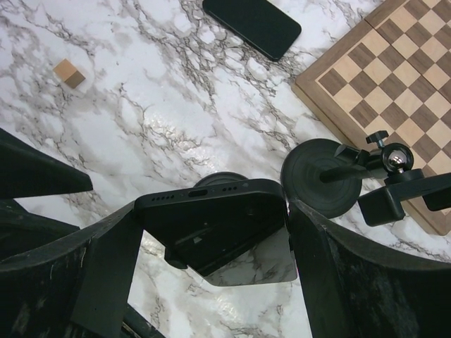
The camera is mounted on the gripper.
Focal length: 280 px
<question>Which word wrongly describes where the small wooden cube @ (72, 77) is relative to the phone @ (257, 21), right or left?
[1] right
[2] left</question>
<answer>1</answer>
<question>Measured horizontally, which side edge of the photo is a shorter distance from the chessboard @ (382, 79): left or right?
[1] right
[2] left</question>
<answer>1</answer>
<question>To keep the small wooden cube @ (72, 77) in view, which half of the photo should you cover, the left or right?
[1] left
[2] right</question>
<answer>2</answer>
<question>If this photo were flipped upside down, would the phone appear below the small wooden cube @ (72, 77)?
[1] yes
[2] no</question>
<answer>1</answer>
